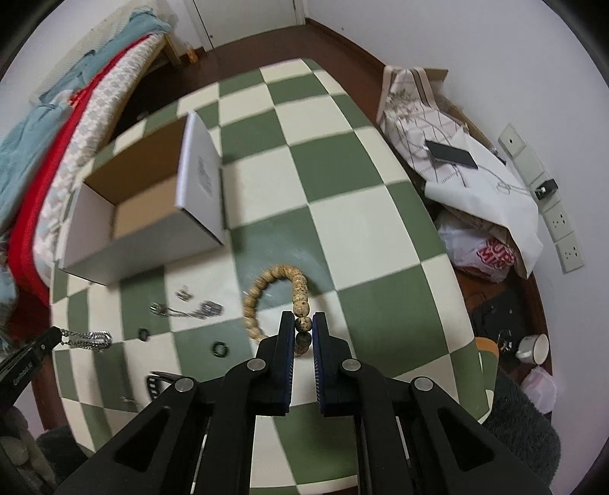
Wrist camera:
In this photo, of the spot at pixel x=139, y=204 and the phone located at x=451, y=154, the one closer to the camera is the spot at pixel x=139, y=204.
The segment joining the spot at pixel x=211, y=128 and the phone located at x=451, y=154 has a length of 0.546 m.
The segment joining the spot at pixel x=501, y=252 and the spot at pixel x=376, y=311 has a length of 0.457 m.
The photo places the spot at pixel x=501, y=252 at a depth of 0.390 m.
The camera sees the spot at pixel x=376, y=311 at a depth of 0.167 m.
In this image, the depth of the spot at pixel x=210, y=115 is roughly 0.264 m.
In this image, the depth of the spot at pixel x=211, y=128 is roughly 0.253 m.
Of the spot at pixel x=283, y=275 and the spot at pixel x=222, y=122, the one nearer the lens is the spot at pixel x=283, y=275.
